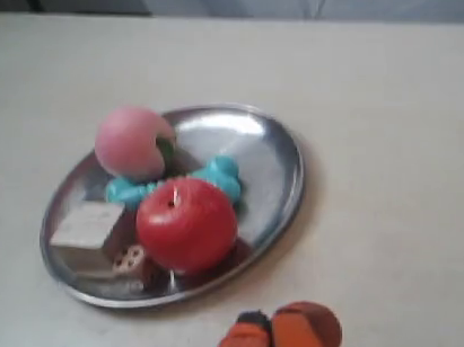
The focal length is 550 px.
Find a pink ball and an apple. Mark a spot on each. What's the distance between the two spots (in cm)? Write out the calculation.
Pink ball: pixel (125, 151), depth ≈ 53.0 cm
Apple: pixel (186, 222), depth ≈ 42.5 cm
Difference in the image plane ≈ 9.8 cm
Depth difference = 53.0 − 42.5 = 10.5 cm
Total distance = √(difference in the image plane² + depth difference²) = √(9.8² + 10.5²) = 14.4 cm
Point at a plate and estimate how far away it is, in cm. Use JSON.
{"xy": [242, 132], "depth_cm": 59.0}
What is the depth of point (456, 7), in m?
0.737
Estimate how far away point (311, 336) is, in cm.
10.3
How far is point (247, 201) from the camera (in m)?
0.521
